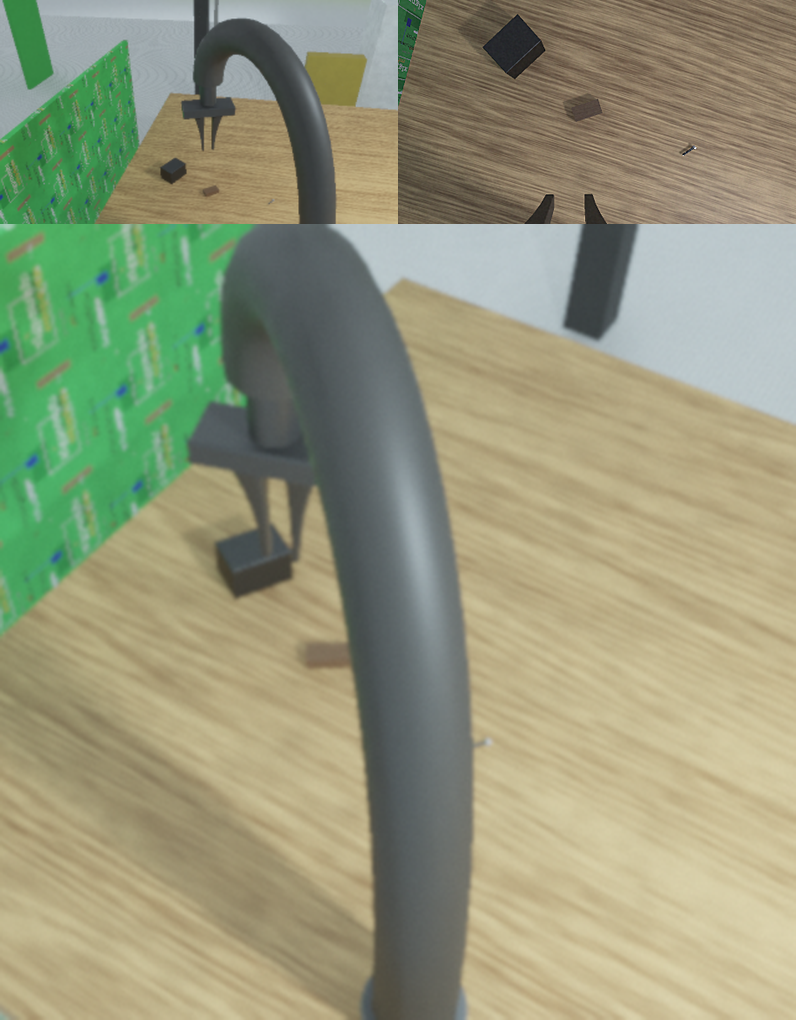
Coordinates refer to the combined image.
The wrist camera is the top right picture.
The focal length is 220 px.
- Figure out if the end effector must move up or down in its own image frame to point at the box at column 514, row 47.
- I'd say up.
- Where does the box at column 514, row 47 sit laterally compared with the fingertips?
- Probably 0.086 meters to the left.
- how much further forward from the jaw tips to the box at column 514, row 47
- Approximately 0.177 meters.
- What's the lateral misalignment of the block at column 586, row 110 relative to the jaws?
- 0.020 meters to the right, more or less.
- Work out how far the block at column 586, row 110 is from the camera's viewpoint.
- I'd estimate 0.354 meters.
